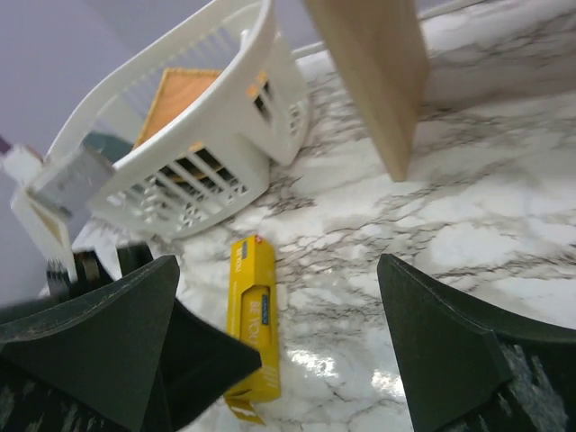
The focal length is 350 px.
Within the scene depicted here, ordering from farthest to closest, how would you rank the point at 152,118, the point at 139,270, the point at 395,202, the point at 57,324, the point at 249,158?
the point at 152,118
the point at 249,158
the point at 395,202
the point at 139,270
the point at 57,324

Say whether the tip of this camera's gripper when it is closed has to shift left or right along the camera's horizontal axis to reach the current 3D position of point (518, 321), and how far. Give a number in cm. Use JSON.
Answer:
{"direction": "right", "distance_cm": 5.7}

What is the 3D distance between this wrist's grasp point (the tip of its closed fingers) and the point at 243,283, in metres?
0.212

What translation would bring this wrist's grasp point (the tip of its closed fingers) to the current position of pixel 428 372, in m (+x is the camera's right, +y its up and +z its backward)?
(0.044, -0.023, 0.053)

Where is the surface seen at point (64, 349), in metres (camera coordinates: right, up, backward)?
(-0.049, -0.029, -0.076)

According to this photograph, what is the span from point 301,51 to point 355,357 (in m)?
0.546

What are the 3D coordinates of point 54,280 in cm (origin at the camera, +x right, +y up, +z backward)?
(-14.0, -3.7, -20.7)

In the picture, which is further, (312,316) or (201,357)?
(312,316)

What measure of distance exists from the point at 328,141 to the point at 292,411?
1.047 feet

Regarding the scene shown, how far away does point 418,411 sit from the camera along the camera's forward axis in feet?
0.344

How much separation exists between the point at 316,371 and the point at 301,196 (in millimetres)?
206

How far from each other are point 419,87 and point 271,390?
1.181 feet

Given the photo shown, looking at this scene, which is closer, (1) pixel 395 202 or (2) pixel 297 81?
(1) pixel 395 202

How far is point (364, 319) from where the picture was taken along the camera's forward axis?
30.6cm

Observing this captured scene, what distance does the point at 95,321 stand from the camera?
3.46 inches

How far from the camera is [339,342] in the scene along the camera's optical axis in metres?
0.307

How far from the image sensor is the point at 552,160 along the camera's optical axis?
0.980 feet

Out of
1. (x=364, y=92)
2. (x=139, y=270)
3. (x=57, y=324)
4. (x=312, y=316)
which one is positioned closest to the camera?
(x=57, y=324)

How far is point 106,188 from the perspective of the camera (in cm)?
38.4

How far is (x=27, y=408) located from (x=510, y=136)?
388mm

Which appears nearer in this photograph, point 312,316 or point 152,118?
point 312,316

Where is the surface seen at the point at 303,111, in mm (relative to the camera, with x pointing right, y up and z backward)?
(18, 146, -483)

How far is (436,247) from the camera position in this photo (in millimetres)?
310

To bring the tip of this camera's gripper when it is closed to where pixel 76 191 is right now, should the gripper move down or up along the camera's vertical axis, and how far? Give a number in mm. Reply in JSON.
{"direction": "up", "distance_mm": 35}

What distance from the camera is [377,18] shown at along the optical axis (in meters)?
0.304

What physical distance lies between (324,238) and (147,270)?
27.0 centimetres

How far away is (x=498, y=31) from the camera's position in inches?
16.49
